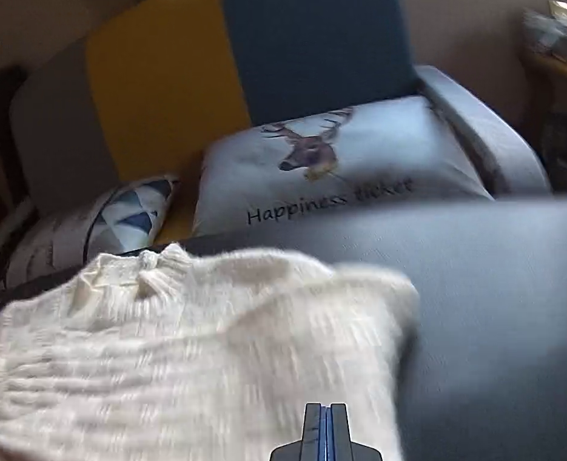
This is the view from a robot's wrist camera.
Q: how far is it the spot at pixel (468, 457) to the spot at pixel (82, 302)
Measure in inches. Round it.
A: Looks like 13 inches.
Q: What is the depth value of the spot at pixel (82, 302)? Measure in inches. Round it.
A: Maybe 12 inches.
Q: checking depth order, the spot at pixel (514, 216) or the spot at pixel (19, 296) nearer the camera?
A: Looks like the spot at pixel (514, 216).
Q: Estimate depth: the spot at pixel (338, 178). Measure in inches. Round it.
A: The depth is 24 inches.
Q: What is the distance between the camera and the spot at pixel (537, 201)? Measure in inches. Round it.
A: Somewhere near 11 inches.
Q: i need the depth for the spot at pixel (310, 240)
Measure in inches. Round it.
A: 12 inches or so.
